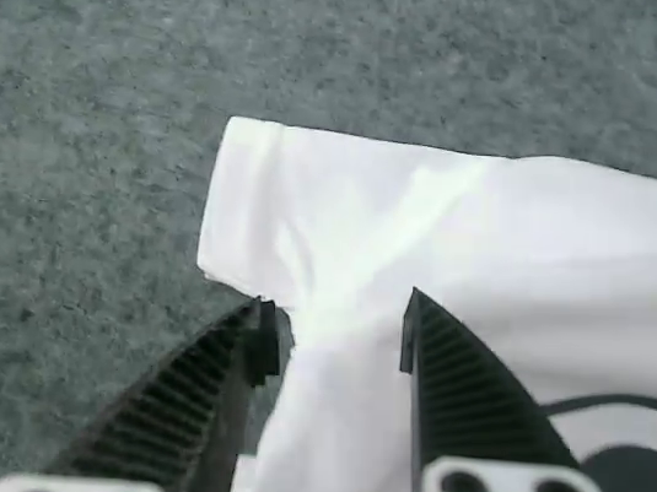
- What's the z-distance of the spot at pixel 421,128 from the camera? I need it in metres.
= 0.181
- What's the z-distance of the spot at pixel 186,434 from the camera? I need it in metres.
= 0.089
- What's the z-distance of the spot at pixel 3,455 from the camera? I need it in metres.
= 0.200
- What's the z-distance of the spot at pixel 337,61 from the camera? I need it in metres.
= 0.187
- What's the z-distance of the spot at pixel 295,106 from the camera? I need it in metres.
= 0.189
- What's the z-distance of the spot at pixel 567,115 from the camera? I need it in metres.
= 0.174
